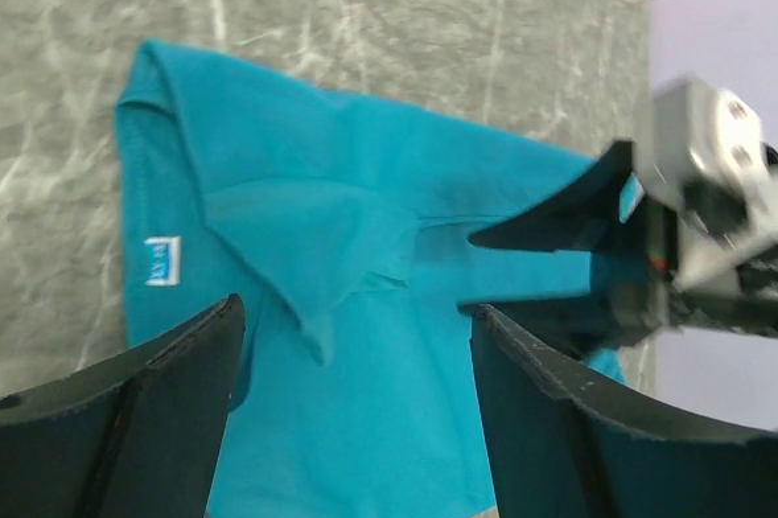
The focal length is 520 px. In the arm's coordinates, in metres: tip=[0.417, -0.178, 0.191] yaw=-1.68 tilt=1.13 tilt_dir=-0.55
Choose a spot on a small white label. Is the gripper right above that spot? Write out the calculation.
Small white label: at (163, 249)
Where the gripper would land: (153, 299)
Gap right in the picture ≈ 0.004 m
Gap up in the picture ≈ 0.027 m
Picture right, in the arm's axes = (cos(yaw), sin(yaw)) = (cos(-1.68), sin(-1.68)) = (-0.109, -0.994)
Picture up, in the arm's axes = (-sin(yaw), cos(yaw)) = (0.994, -0.109)
Move = gap right × picture right + gap up × picture up = 0.004 × (-0.109, -0.994) + 0.027 × (0.994, -0.109) = (0.026, -0.007) m
Goal = tip + move = (0.417, -0.178) + (0.026, -0.007) = (0.443, -0.185) m
Length of the move = √(0.026² + (-0.007)²) = 0.027 m
Lined up (within 0.02 m)? 0.027 ≥ 0.02, so no
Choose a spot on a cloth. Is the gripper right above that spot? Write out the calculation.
Cloth: at (316, 202)
Where the gripper would land: (153, 299)
Gap right in the picture ≈ 0.098 m
Gap up in the picture ≈ 0.063 m
Picture right, in the arm's axes = (cos(yaw), sin(yaw)) = (cos(-1.68), sin(-1.68)) = (-0.109, -0.994)
Picture up, in the arm's axes = (-sin(yaw), cos(yaw)) = (0.994, -0.109)
Move = gap right × picture right + gap up × picture up = 0.098 × (-0.109, -0.994) + 0.063 × (0.994, -0.109) = (0.052, -0.104) m
Goal = tip + move = (0.417, -0.178) + (0.052, -0.104) = (0.469, -0.282) m
Length of the move = √(0.052² + (-0.104)²) = 0.116 m
Lined up (within 0.02 m)? 0.116 ≥ 0.02, so no
